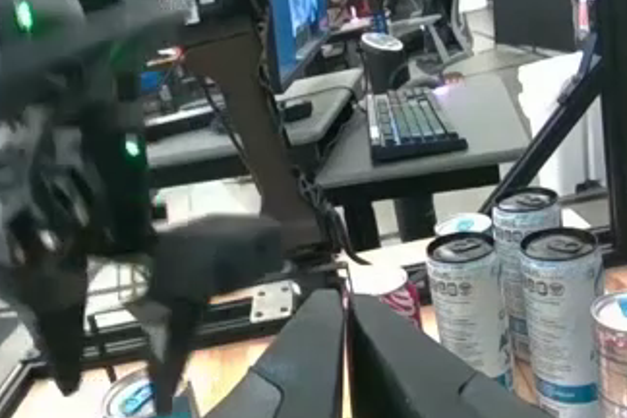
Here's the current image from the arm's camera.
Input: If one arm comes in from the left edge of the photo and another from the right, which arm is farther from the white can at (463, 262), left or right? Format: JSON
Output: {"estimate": "left"}
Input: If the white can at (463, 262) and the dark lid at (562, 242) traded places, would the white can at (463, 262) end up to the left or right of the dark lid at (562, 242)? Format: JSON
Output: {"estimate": "right"}
